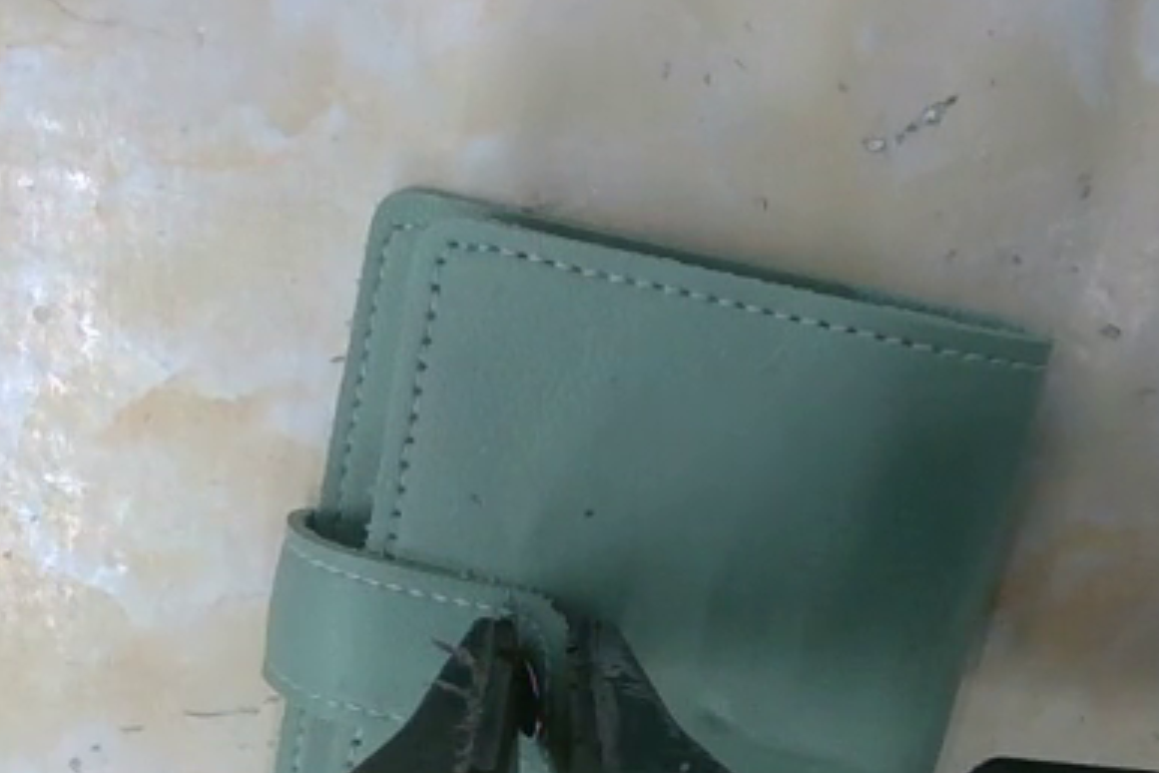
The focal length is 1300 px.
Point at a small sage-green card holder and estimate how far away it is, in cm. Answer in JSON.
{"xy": [666, 444], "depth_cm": 14.8}
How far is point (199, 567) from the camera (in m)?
0.172
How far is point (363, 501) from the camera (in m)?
0.156
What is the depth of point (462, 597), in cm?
15.0
